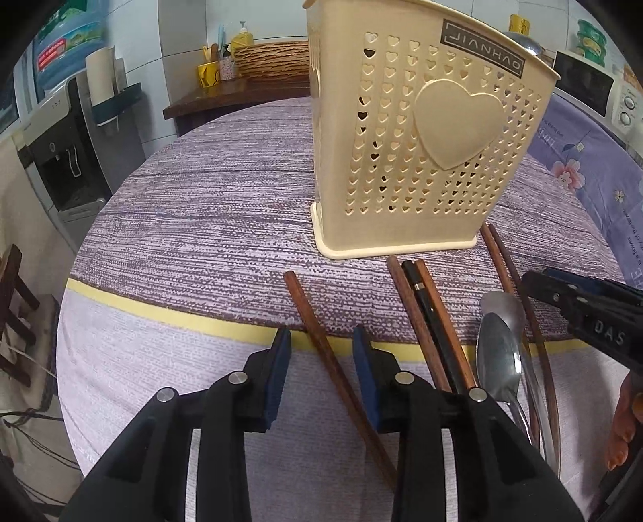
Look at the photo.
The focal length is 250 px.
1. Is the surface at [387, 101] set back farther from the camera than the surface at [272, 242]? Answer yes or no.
No
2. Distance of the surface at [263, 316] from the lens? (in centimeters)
13.6 cm
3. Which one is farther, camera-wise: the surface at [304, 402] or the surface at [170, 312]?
The surface at [170, 312]
